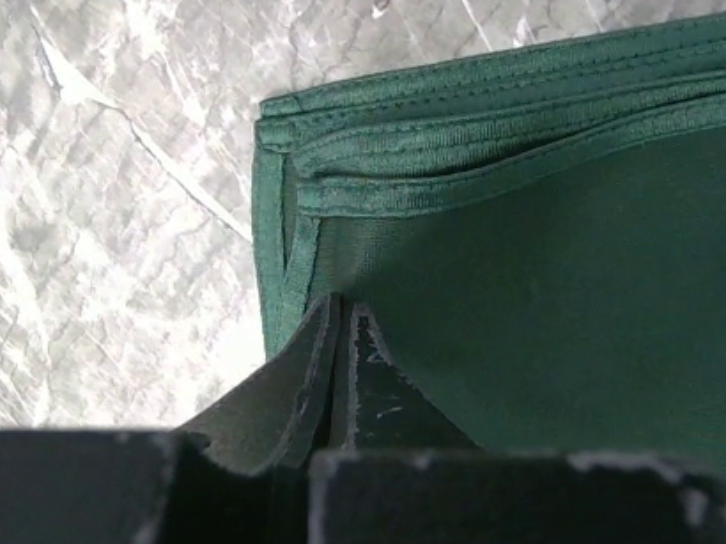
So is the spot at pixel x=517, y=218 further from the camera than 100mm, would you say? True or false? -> true
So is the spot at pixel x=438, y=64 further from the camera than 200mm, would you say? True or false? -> false
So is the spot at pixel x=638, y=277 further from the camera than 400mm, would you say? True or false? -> false
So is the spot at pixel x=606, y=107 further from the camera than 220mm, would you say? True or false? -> false
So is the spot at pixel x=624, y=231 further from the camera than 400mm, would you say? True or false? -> false
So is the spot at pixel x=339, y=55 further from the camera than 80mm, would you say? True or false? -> true
